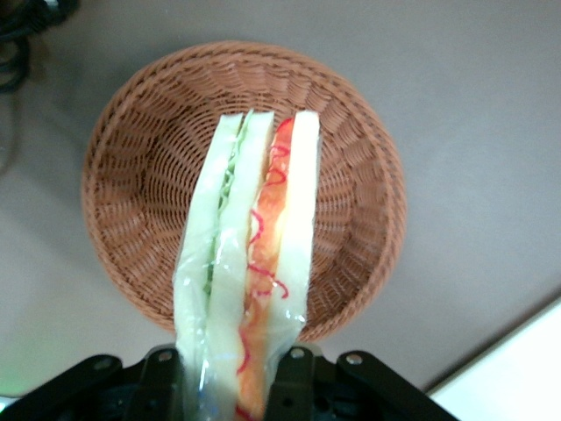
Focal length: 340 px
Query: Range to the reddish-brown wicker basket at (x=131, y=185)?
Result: roughly 341 mm
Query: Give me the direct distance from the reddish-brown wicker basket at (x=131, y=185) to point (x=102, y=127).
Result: roughly 67 mm
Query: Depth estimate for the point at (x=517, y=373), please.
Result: roughly 403 mm
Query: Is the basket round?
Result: Yes, the basket is round.
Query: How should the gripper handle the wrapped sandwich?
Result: Hold it gently so the soft bread isn't crushed.
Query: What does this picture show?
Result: A black gripper is at a clear-wrapped white-bread sandwich positioned over a round brown wicker basket on a gray surface.
